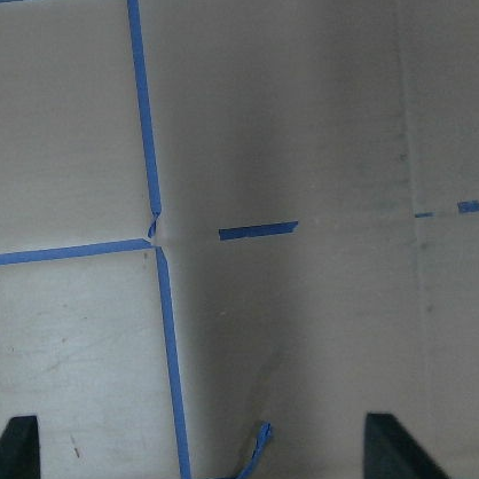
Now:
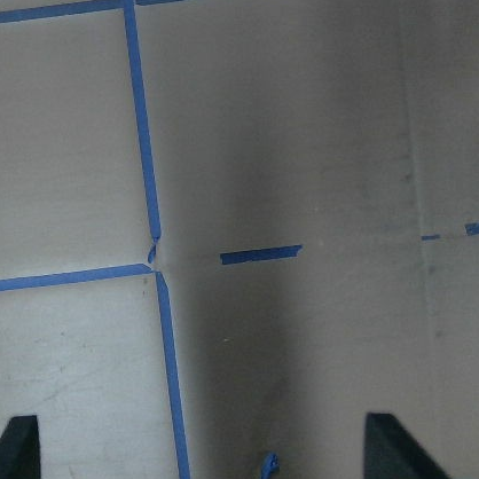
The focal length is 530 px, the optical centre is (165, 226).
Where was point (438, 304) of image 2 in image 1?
[430, 280]
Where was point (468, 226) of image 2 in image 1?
[460, 204]
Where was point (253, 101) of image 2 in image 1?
[252, 80]
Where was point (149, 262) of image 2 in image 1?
[149, 238]
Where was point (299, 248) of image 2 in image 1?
[296, 224]
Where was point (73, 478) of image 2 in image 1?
[75, 446]
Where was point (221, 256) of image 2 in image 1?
[220, 231]
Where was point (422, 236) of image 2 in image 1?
[415, 214]
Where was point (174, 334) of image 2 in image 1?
[173, 307]
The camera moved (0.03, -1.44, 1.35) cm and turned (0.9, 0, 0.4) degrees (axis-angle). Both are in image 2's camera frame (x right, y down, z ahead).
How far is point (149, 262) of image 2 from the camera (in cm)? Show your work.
Match in image 1: (149, 238)
Lens distortion: small
With the camera's turn undone = (149, 238) rotated by (-0.9, 0, -0.4) degrees = (149, 246)
Disparity in y = 246 − 262 = -16 px
Pixels from centre = 246 − 226 = 20 px
Depth = (focal length × move down − pixels from centre × move ahead) / disparity = (530 × (-1.44) − 20 × 1.35) / (-16) = (-763.2 − 27) / (-16) = -790.2 / (-16) = 49.4 cm
